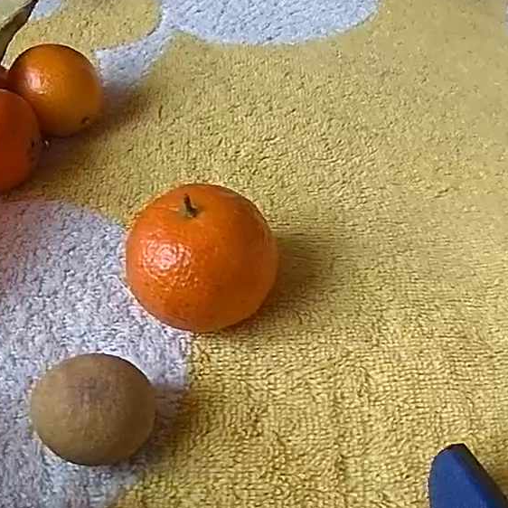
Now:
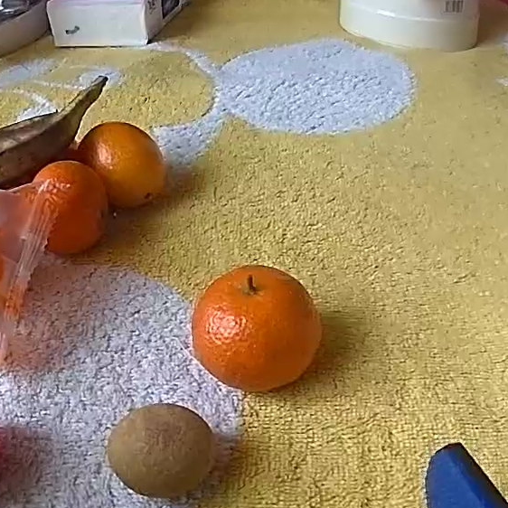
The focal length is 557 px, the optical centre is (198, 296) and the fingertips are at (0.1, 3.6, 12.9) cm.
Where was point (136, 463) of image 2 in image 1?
[59, 427]
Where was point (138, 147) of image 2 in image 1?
[71, 68]
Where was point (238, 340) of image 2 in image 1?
[176, 273]
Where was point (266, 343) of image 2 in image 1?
[209, 275]
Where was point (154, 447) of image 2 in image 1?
[80, 407]
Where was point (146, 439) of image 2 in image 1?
[70, 399]
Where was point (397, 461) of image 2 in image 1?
[376, 408]
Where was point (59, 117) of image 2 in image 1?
out of view
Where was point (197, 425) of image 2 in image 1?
[130, 377]
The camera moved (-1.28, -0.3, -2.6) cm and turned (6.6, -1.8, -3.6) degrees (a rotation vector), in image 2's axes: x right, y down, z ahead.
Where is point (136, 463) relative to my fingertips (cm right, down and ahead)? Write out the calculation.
Same point in image 1: (59, 427)
Lens distortion: small
Corrected for the turn = (59, 427) rotated by (-6.6, 1.8, 3.6) degrees = (63, 487)
Parallax in x = 63 - 136 = -73 px
Pixels from centre = 63 - 198 = -135 px
Depth = (focal length * move right - pixels from centre * move ahead) / parallax = (557 * (-1.28) - (-135) * (-2.6)) / (-73) = (-712.96 - 351) / (-73) = -1063.96 / (-73) = 14.6 cm
Right of the camera ≈ -1.7 cm
Down from the camera ≈ 4.5 cm
From the fingertips = (right, down, depth) - fingertips = (-1.7, 4.5, 14.6) - (0.1, 3.6, 12.9) = (-1.8, 0.9, 1.7) cm
Would closing now pinch that exact spot? maybe
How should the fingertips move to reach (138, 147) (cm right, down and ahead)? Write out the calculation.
Same point in image 1: (71, 68)
Lens distortion: too large to triangulate
Estimated depth ≈ 24.1 cm
Right of the camera ≈ -2.6 cm
Down from the camera ≈ -6.6 cm
From the fingertips = (right, down, depth) - fingertips = (-2.6, -6.6, 24.1) - (0.1, 3.6, 12.9) = (-2.7, -10.2, 11.2) cm
Would closing now pinch that exact spot? no
